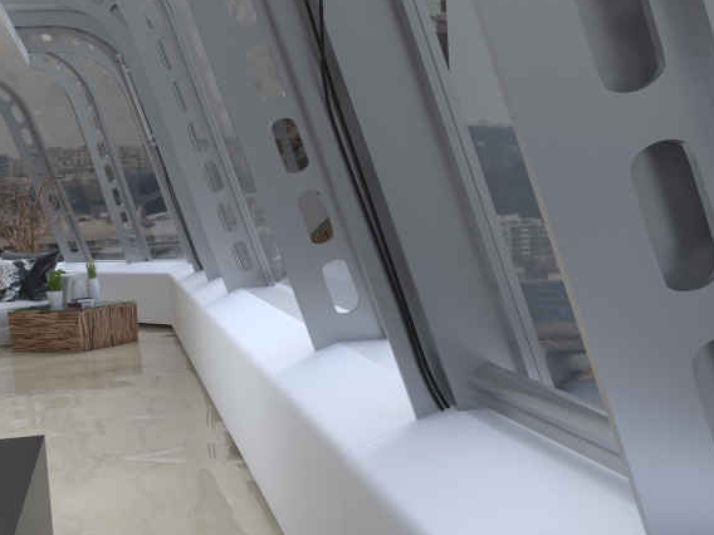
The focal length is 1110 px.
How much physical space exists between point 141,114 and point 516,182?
8.46 m

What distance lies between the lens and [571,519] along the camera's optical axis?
6.46 ft

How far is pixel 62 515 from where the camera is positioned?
4811 millimetres

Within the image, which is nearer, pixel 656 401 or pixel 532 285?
pixel 656 401

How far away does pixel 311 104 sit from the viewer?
112 inches

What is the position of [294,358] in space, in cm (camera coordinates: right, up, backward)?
(-25, -37, -446)

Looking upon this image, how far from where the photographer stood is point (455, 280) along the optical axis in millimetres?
2858

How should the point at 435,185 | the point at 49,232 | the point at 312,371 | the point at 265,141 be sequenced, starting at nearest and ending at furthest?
the point at 435,185 < the point at 312,371 < the point at 265,141 < the point at 49,232

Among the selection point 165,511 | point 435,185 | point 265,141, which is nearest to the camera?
point 435,185

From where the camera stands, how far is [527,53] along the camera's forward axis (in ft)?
5.04

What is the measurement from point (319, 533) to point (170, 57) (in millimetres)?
6172

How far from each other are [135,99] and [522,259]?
8382 millimetres

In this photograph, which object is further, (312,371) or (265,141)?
(265,141)

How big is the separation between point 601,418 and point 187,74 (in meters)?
6.01

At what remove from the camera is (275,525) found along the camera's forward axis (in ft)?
14.7

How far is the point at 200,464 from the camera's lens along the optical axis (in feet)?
18.6

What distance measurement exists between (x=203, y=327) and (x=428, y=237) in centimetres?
489

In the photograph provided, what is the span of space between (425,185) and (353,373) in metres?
1.13

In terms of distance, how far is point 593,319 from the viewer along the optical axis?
1.57 metres

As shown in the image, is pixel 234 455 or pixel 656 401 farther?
pixel 234 455

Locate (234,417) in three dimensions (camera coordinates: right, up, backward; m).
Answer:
(-0.64, -0.79, -5.79)

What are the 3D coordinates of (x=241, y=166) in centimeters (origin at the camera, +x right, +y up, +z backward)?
(-73, 64, -705)

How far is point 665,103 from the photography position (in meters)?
1.58
